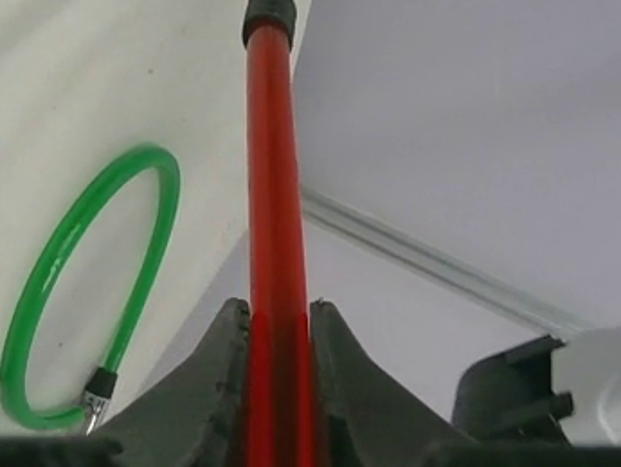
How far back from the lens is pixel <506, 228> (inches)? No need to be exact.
33 inches
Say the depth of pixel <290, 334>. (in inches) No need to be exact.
5 inches
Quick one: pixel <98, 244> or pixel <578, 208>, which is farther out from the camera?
Pixel <578, 208>
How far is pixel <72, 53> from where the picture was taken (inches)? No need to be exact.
12 inches
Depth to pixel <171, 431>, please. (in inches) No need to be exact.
3 inches
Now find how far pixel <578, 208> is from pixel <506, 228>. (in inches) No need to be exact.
4 inches
